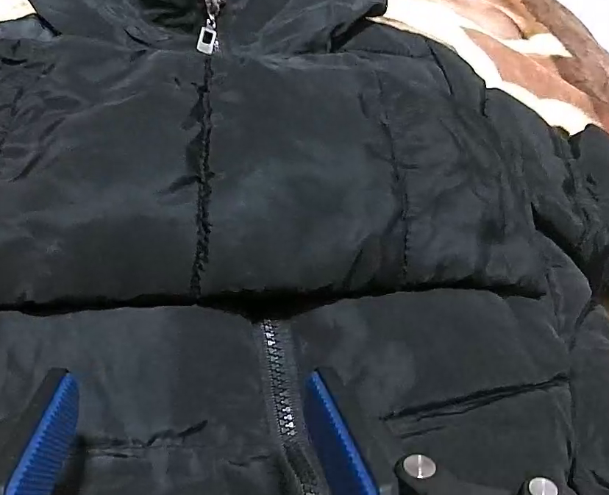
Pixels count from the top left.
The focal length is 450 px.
Find the depth of the spot at x=120, y=192. (Unit: cm) Leave out the unit. -> 16.8
What distance is the spot at x=525, y=170 from the camera at (cm)? Leave out the unit. -> 29.7
i need the depth for the spot at x=528, y=340
(Unit: cm) Leave out the unit. -> 21.7
What's the z-distance of the spot at x=525, y=302 from the camera (cm)? Leave out the unit. -> 23.3
How far is the spot at x=15, y=244 from where the picture was taken (cm)? Leave out the unit. -> 14.6
Which is more close to camera, the spot at x=504, y=43 or the spot at x=112, y=340? -> spot at x=112, y=340
How far off is the spot at x=525, y=302 from the spot at x=525, y=170 (cm)? Leave out the unit. -> 11.1
